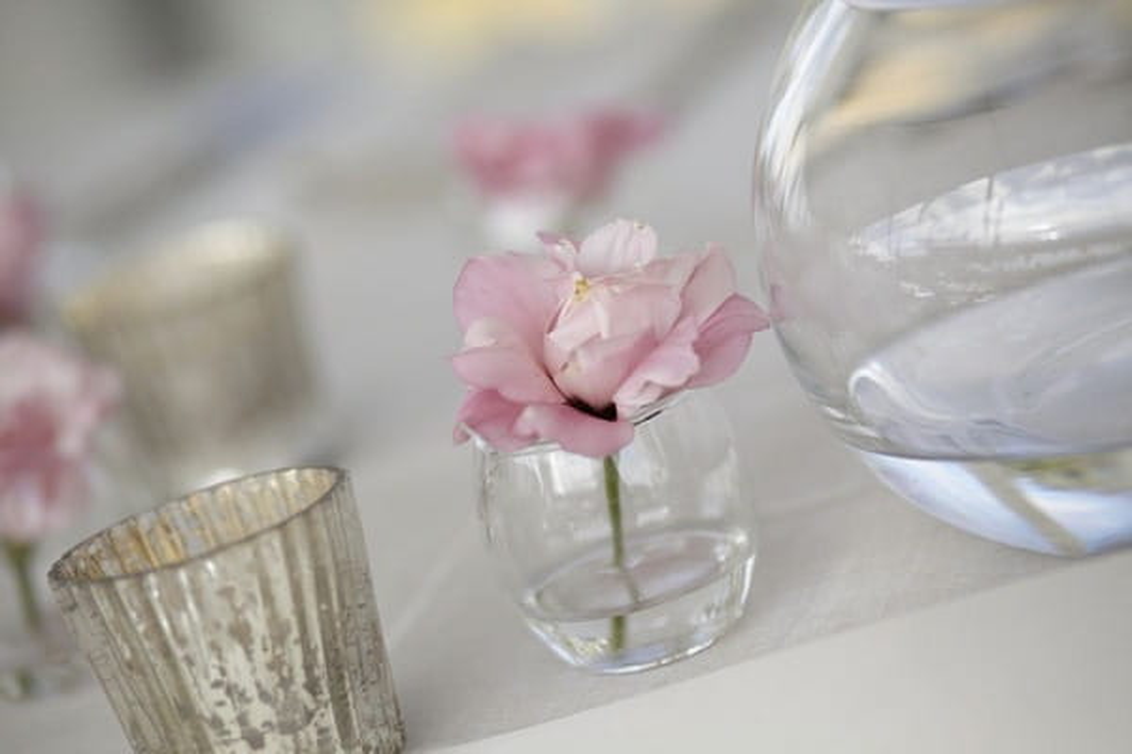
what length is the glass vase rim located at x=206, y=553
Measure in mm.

Approx. 67 millimetres.

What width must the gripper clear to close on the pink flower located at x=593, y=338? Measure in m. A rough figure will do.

Approx. 0.06 metres.

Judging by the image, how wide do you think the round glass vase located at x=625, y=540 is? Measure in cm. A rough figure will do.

Approx. 6 centimetres.

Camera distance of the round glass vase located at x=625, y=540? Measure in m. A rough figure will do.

Approx. 0.54 metres.

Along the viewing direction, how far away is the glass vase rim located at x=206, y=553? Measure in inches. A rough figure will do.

Approx. 20 inches.

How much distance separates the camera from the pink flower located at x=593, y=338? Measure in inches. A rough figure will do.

Approx. 20 inches.

